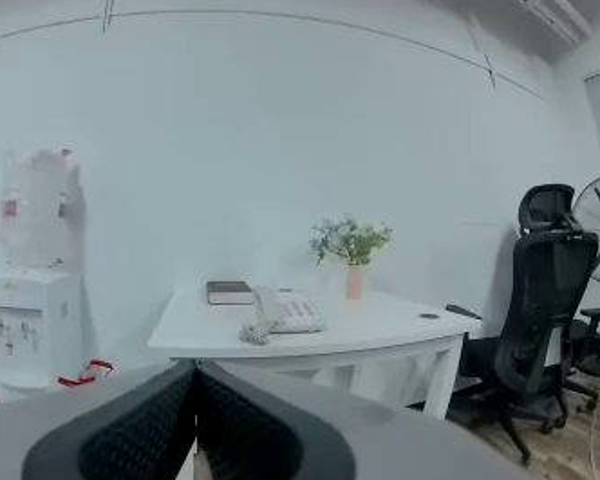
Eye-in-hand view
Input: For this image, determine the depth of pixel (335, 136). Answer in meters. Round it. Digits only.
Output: 1.3
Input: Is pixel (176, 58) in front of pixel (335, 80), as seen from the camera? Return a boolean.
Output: true
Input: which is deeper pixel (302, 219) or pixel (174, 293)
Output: pixel (302, 219)
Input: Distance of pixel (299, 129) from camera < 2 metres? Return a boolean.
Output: true
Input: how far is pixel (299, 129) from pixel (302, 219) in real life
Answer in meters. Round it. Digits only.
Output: 0.4
